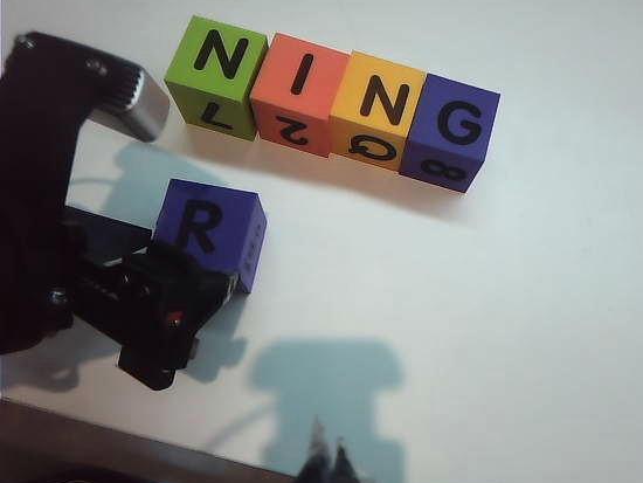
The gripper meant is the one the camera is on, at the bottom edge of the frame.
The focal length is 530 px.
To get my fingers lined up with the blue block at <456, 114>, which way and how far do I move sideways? 5.2 centimeters to the right.
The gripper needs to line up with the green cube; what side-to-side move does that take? 10.0 centimeters to the left.
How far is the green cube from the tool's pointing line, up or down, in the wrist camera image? 0.9 centimeters up.
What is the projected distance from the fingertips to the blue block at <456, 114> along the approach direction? About 27.8 centimeters.
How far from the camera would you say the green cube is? About 33.7 centimeters.
